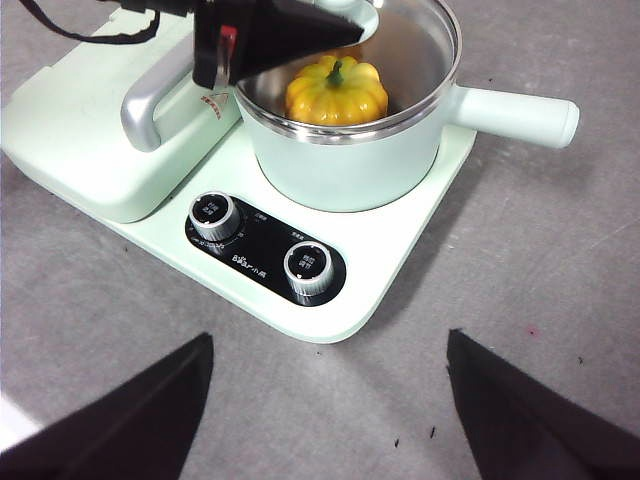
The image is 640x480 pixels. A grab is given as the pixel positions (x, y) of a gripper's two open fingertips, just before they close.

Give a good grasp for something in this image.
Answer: [[270, 269], [350, 273]]

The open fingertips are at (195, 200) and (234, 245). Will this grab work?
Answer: Yes

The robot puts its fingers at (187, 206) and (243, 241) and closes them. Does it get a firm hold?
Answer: Yes

